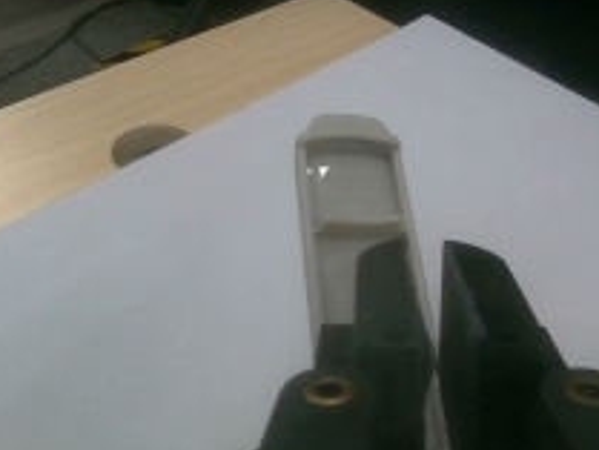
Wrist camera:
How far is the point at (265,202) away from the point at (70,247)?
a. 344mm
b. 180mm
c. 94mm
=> c. 94mm
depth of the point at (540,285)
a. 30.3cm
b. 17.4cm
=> a. 30.3cm
